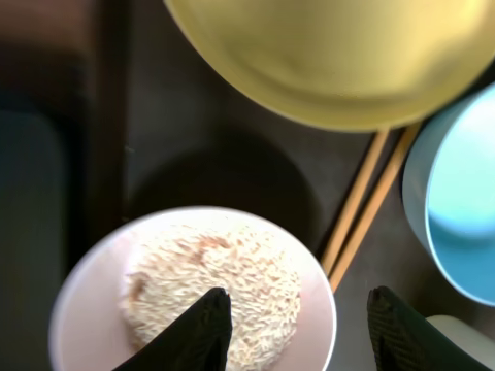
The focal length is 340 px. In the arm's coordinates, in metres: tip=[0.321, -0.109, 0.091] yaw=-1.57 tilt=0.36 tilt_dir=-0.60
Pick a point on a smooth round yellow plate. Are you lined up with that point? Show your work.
Smooth round yellow plate: at (352, 65)
Spot straight below the gripper: (261, 224)
Offset right in the picture ≈ 0.049 m
Offset up in the picture ≈ 0.084 m
Picture right, in the arm's axes = (cos(yaw), sin(yaw)) = (cos(-1.57), sin(-1.57)) = (0.001, -1.000)
Picture up, in the arm's axes = (-sin(yaw), cos(yaw)) = (1.000, 0.001)
Move = offset right × picture right + offset up × picture up = 0.049 × (0.001, -1.000) + 0.084 × (1.000, 0.001) = (0.084, -0.049) m
New position = tip + move = (0.321, -0.109) + (0.084, -0.049) = (0.405, -0.158) m
Length of the move = √(0.084² + (-0.049)²) = 0.097 m
Lined up (within 0.02 m)? 0.097 ≥ 0.02, so no
